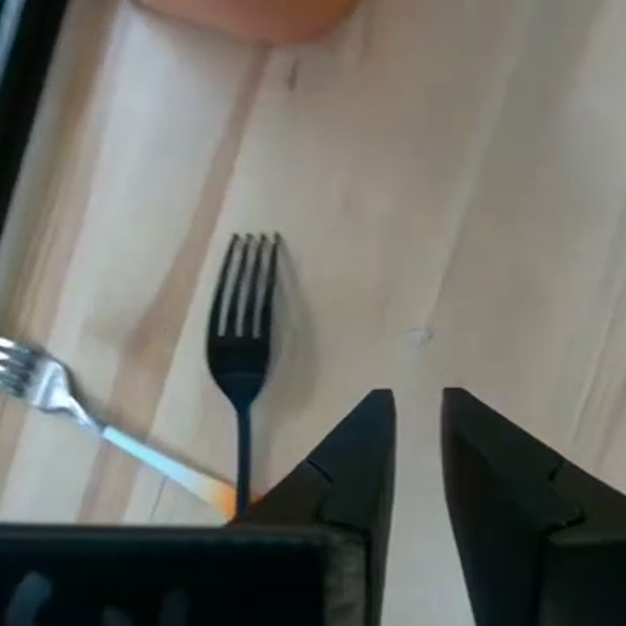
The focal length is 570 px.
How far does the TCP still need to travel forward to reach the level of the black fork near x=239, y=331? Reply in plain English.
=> Only counting the approach direction, the black fork near x=239, y=331 is forward of the fingertip plane by 3.5 inches.
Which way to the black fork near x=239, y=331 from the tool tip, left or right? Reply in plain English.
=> The lateral correction needed for the black fork near x=239, y=331 is to the left.
